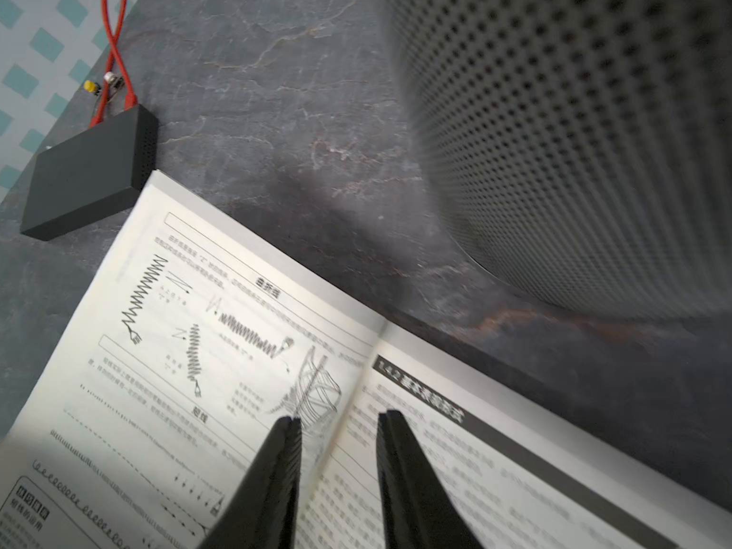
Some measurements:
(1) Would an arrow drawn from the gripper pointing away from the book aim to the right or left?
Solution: right
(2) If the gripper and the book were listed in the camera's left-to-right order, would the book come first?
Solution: yes
